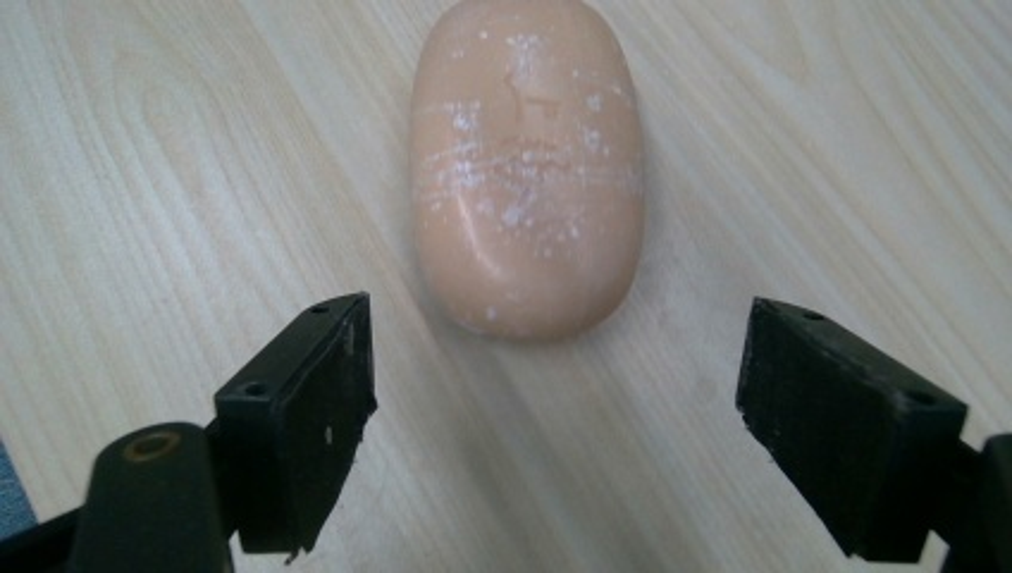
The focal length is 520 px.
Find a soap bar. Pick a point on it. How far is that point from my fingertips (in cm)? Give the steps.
Where the fingertips would meet: at (546, 316), depth ≈ 11.2 cm
Soap bar: at (526, 115), depth ≈ 12.3 cm
Ahead = object depth − fingertip depth = 12.3 − 11.2 = 1.1 cm
Right of the fingertips ≈ -0.4 cm
Down from the fingertips ≈ -4.7 cm
Straight-line distance = √(ahead² + right² + down²) = √(1.1² + (-0.4)² + (-4.7)²) = 4.8 cm
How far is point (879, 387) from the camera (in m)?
0.064
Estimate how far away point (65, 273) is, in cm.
13.8
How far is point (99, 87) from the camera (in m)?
0.146
